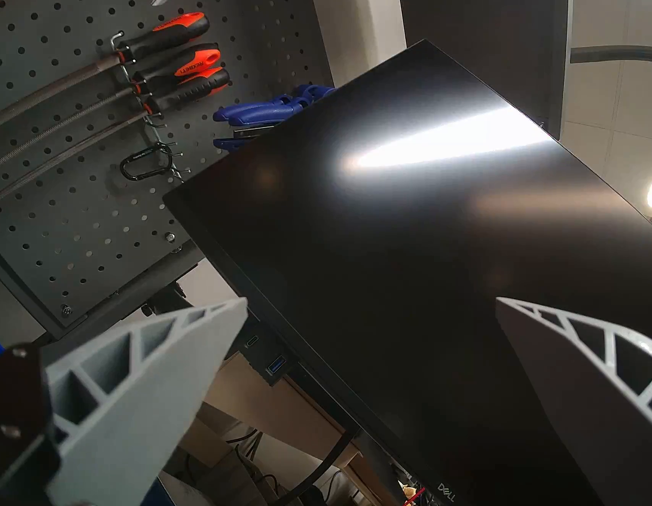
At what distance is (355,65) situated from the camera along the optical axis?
74.8 cm

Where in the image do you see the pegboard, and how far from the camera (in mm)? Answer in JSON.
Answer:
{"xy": [75, 91], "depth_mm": 362}

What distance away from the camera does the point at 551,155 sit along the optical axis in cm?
35.6

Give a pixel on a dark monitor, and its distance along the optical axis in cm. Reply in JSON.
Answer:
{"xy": [417, 250], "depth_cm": 30.8}

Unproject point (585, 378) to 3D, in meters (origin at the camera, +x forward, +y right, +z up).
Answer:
(0.068, 0.052, -0.027)

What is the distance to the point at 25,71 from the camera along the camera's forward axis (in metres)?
0.324

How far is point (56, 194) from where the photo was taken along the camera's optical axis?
392mm

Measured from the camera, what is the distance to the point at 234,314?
10.7cm

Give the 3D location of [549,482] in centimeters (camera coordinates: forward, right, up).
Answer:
(24.1, 15.6, -17.0)

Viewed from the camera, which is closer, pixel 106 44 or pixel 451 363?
pixel 451 363

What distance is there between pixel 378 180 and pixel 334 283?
104 mm

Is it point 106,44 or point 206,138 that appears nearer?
point 106,44

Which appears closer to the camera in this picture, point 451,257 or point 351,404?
point 351,404

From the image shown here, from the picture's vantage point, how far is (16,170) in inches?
13.95

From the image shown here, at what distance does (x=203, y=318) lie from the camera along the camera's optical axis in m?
0.093

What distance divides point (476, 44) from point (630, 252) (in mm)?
412

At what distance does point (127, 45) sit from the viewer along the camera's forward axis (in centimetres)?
35.4

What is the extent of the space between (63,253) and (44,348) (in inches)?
5.17

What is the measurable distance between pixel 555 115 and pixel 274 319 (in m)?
0.537
